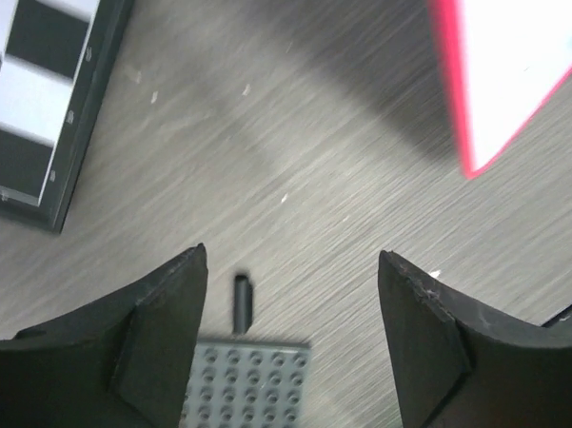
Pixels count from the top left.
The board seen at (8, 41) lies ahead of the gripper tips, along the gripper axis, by one hundred twenty-one millimetres.
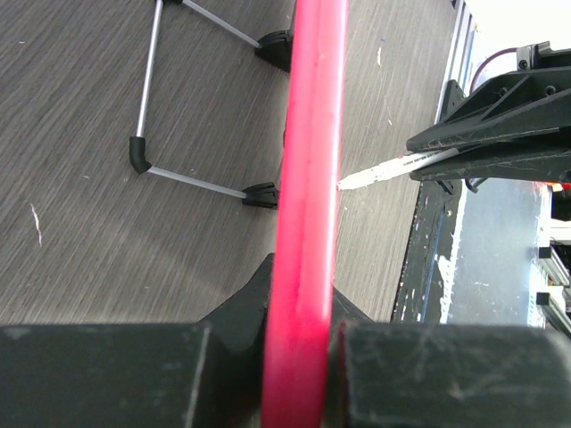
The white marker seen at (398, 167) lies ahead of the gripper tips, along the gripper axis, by seventy-seven millimetres.
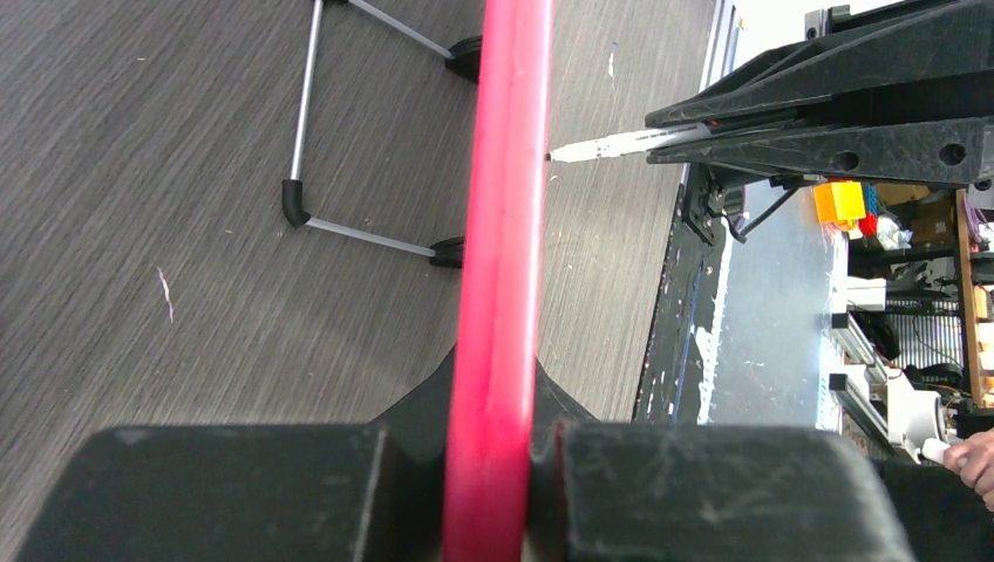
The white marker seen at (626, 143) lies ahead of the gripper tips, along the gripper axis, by one hundred ten millimetres.
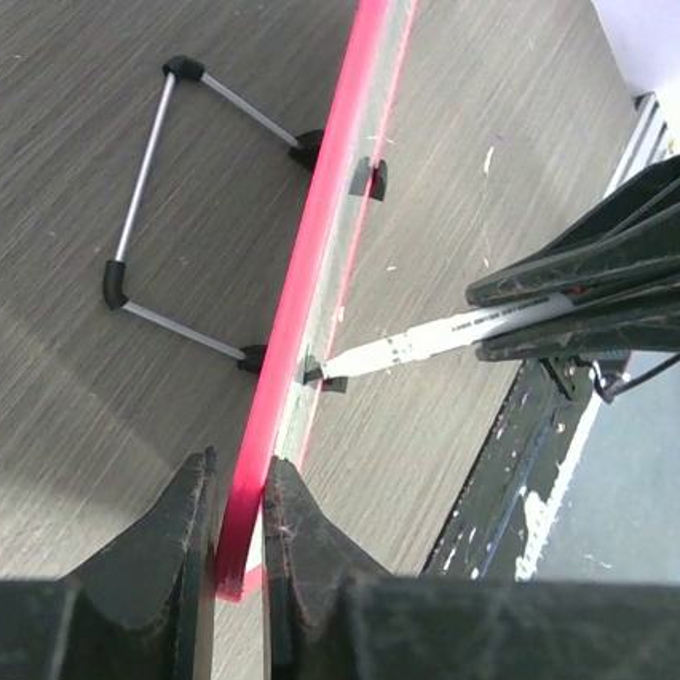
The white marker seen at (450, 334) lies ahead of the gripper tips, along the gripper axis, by fifty-nine millimetres.
